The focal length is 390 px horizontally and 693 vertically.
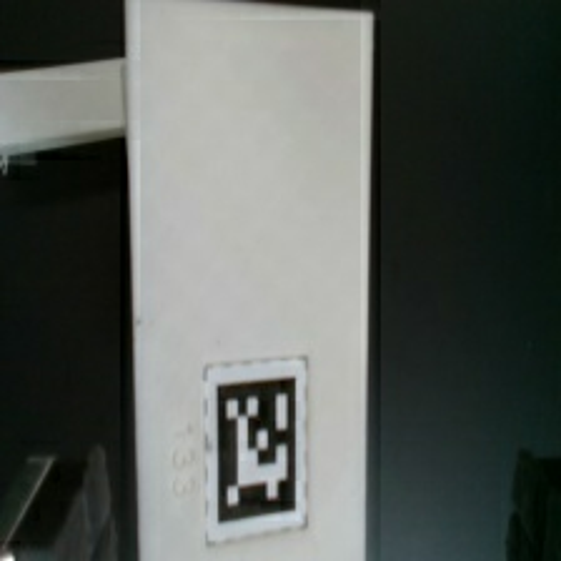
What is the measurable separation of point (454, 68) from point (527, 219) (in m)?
0.09

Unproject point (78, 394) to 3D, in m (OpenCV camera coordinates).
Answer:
(-0.127, 0.041, 0.246)

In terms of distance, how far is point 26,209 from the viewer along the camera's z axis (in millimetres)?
234

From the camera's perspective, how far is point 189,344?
93 mm

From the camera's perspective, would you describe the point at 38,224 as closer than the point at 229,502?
No

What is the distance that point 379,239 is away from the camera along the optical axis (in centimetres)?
28.0

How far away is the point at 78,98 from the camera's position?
20.6 cm

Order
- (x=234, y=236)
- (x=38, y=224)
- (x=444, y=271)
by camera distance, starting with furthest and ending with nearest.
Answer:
(x=444, y=271), (x=38, y=224), (x=234, y=236)

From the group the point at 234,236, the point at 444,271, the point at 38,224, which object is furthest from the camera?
the point at 444,271

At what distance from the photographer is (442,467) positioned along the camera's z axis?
0.982 ft

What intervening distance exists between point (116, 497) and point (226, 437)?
19.4 centimetres

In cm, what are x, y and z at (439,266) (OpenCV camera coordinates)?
(11.3, -0.4, 28.9)

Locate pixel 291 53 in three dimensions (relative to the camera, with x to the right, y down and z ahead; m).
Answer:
(0.002, -0.029, 0.093)

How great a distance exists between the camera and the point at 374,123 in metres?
0.27

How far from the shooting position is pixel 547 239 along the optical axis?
0.31 meters

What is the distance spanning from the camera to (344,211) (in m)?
0.10

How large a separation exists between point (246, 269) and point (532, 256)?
28.9cm

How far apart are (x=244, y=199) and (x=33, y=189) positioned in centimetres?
19.7

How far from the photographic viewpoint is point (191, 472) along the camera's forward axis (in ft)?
0.31

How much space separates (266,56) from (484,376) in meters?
0.27

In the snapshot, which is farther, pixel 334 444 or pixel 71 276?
pixel 71 276

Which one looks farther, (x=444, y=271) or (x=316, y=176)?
(x=444, y=271)

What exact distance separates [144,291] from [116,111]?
0.468 ft
